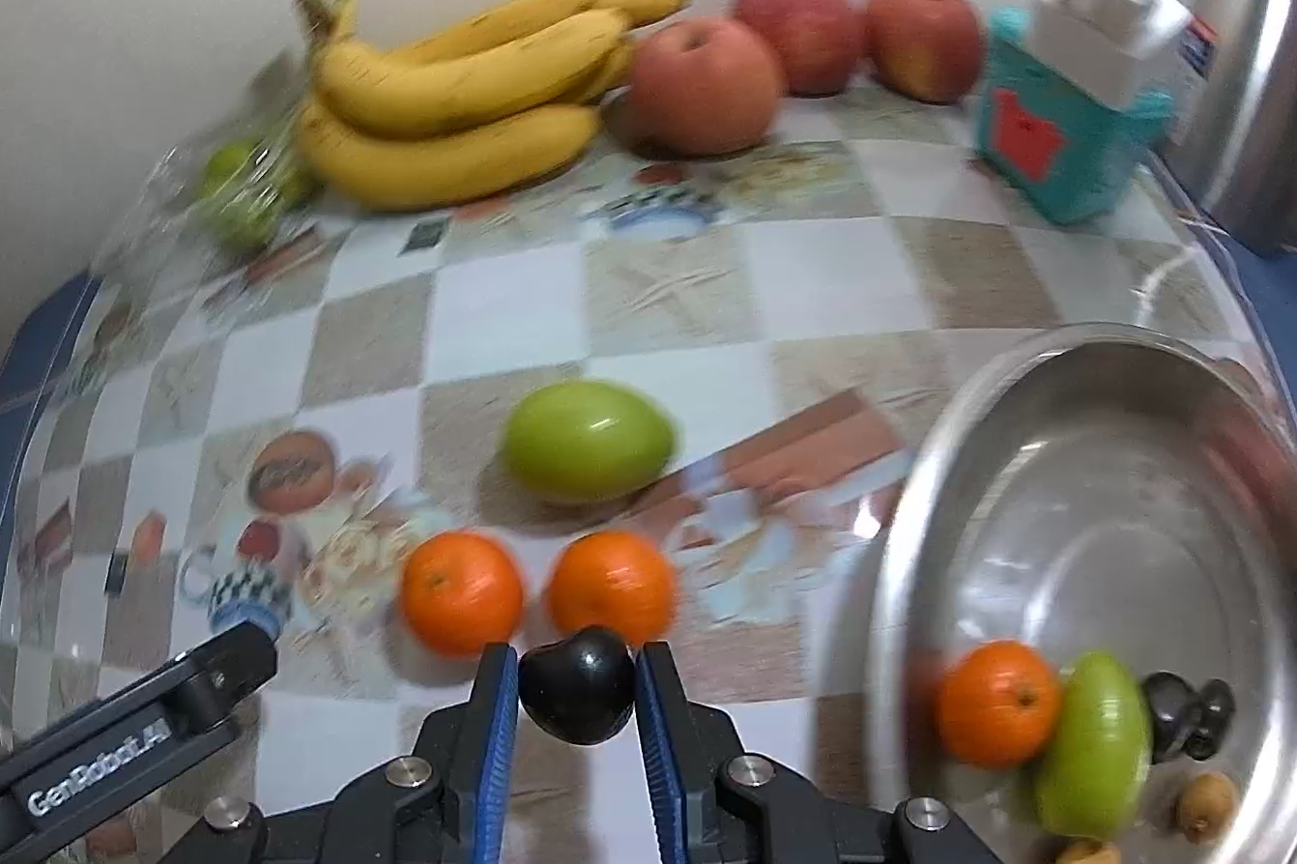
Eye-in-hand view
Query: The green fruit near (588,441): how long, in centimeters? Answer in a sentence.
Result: A ruler laid along the green fruit near (588,441) would read about 5.5 centimeters.
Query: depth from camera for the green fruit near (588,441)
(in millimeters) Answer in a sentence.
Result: The green fruit near (588,441) lies at roughly 170 millimeters from the camera.
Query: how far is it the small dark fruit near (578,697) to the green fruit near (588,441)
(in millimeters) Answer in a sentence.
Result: The segment joining the small dark fruit near (578,697) and the green fruit near (588,441) has a length of 78 millimeters.
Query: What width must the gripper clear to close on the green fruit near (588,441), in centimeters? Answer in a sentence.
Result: The green fruit near (588,441) is roughly 3.8 centimeters across.
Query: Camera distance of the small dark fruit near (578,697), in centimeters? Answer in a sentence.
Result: The distance between the lens and the small dark fruit near (578,697) is 11.7 centimeters.
